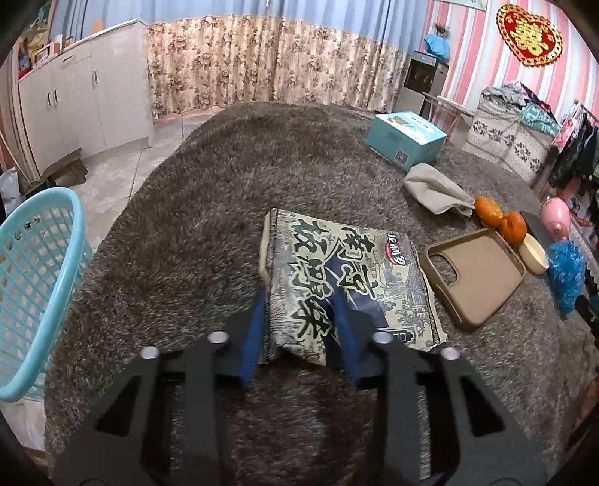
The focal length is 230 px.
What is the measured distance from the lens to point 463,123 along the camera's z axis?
177.8 centimetres

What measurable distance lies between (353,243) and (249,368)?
0.101 m

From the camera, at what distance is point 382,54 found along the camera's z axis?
6.133 ft

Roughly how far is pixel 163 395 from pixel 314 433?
0.221 ft

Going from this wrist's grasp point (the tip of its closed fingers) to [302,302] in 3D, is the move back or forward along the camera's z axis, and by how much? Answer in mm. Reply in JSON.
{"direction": "back", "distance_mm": 23}

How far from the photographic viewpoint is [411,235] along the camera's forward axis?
17.7cm

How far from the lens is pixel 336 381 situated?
3.77 inches

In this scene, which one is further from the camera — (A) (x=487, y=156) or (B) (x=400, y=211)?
(A) (x=487, y=156)

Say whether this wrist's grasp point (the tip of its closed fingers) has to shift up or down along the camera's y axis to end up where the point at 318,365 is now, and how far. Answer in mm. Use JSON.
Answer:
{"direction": "down", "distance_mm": 27}

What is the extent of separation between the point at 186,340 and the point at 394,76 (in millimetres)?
3073

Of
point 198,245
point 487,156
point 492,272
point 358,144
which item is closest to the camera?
point 198,245

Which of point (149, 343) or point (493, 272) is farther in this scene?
point (493, 272)

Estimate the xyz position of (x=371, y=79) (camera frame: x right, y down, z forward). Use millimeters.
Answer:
(839, -1834, 2123)

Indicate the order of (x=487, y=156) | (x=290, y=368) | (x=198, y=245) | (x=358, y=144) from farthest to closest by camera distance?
(x=487, y=156)
(x=358, y=144)
(x=198, y=245)
(x=290, y=368)

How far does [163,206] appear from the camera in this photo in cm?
15.7

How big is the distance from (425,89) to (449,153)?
99.08 inches

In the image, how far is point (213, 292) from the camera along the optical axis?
117 millimetres

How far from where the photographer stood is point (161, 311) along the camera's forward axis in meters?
0.103

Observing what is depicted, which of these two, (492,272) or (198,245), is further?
(492,272)

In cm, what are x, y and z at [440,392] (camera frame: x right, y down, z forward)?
(4.6, 5.0, 5.2)

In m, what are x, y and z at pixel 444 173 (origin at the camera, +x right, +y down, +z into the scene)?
(0.208, -0.092, 0.274)

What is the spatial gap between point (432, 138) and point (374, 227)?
0.173m

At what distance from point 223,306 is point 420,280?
4.89 inches

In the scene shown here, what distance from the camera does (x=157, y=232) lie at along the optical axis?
138mm

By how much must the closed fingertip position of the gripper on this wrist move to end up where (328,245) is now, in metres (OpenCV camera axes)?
(0.018, -0.031, 0.008)

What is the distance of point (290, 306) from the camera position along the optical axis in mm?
105

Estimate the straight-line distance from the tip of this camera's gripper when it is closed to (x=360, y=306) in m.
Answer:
0.036
